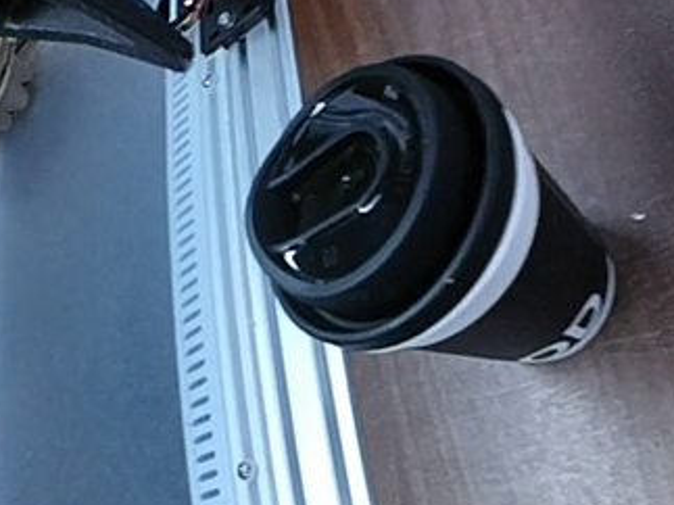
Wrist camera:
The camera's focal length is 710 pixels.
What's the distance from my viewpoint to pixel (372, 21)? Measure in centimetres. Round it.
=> ~40 cm
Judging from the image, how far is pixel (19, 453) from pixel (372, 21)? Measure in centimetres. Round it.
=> ~46 cm
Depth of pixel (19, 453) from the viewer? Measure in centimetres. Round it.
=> ~56 cm
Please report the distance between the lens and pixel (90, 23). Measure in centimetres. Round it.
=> ~17 cm
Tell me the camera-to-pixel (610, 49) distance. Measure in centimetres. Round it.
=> ~29 cm
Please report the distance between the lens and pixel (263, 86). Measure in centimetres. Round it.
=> ~46 cm
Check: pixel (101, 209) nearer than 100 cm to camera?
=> yes
